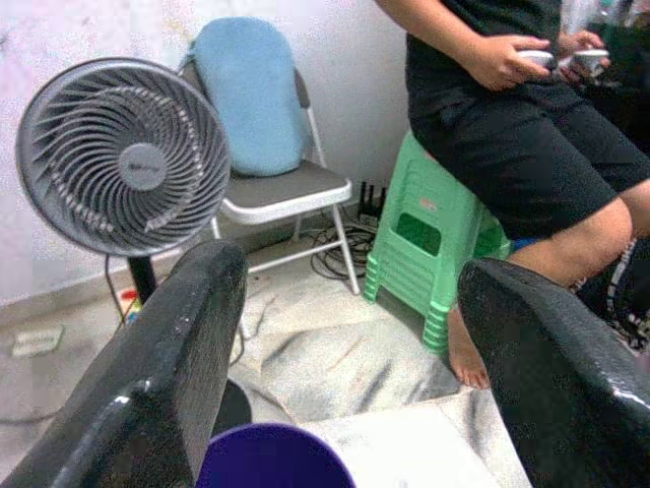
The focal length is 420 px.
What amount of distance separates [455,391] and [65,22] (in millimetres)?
1313

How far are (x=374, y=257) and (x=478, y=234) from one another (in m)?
0.322

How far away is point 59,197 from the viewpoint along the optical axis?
1.643 feet

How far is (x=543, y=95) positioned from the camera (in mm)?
850

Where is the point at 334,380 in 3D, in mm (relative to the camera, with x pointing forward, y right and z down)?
(1062, 20, 350)

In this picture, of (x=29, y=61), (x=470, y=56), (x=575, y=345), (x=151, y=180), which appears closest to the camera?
(x=575, y=345)

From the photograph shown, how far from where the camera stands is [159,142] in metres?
0.551

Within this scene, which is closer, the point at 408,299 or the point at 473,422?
the point at 473,422

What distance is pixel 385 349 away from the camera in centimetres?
115.6

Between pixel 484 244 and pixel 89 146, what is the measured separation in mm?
903

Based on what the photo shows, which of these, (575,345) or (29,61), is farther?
(29,61)

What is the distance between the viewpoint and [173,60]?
45.45 inches

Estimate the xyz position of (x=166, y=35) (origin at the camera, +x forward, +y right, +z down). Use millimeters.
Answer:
(1118, -437, -569)

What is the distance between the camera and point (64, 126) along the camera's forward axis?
482 millimetres

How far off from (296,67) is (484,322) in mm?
1295

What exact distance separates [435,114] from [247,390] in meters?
0.787

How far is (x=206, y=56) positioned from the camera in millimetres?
1112

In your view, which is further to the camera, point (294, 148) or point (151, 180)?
point (294, 148)

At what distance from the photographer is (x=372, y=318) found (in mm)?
1252

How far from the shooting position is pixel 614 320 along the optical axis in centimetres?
117.5

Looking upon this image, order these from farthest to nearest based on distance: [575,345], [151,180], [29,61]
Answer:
[29,61] → [151,180] → [575,345]

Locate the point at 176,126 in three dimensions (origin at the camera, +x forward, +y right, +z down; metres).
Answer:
(0.564, -0.206, -0.161)
